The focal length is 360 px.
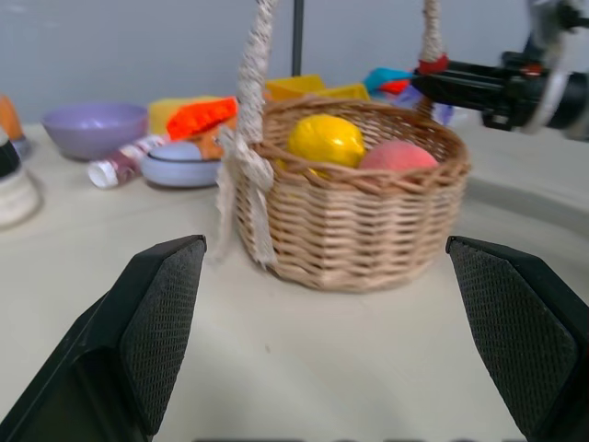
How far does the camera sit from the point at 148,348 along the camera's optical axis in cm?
6.7

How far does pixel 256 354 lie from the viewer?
0.736ft

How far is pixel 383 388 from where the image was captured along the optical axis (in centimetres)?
20.9

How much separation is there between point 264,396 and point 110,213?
0.258 m

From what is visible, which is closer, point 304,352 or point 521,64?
point 304,352

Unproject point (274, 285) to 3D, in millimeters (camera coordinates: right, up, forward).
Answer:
(-15, -48, 282)

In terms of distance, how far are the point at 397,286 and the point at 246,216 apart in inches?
5.18

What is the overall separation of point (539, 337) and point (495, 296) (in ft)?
0.048

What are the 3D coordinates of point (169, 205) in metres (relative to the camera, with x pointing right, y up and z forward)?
(-0.131, 0.019, 0.383)

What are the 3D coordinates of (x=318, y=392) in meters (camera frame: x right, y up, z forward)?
(0.014, -0.095, 0.204)

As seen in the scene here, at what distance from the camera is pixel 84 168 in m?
0.451

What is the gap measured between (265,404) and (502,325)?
0.507 ft

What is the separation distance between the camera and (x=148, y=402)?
6.7 centimetres

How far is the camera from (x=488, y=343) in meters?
0.083

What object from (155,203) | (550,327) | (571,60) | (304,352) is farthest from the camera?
(155,203)

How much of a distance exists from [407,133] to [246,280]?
0.710 feet

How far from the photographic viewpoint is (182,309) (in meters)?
0.085

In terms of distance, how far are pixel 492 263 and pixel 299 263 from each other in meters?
0.192

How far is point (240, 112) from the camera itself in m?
0.245

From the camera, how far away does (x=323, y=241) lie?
0.253 m

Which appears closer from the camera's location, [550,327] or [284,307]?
[550,327]

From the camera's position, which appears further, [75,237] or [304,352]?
[75,237]

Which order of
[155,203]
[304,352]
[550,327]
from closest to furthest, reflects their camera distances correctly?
[550,327] < [304,352] < [155,203]
